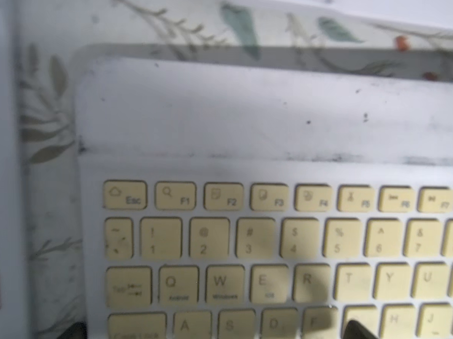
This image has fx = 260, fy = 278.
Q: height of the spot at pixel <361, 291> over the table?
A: around 1.8 cm
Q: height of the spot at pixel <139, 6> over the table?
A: around 0.0 cm
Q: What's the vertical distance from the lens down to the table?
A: around 9.6 cm
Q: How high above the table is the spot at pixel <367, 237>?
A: around 1.7 cm
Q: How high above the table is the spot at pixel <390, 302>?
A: around 2.0 cm
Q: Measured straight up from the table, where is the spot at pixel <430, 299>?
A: around 2.2 cm
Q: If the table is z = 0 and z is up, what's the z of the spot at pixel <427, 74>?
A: around 0.0 cm
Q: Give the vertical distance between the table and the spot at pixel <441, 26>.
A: around 1.6 cm
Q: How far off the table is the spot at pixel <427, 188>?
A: around 1.9 cm
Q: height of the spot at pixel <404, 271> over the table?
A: around 2.0 cm
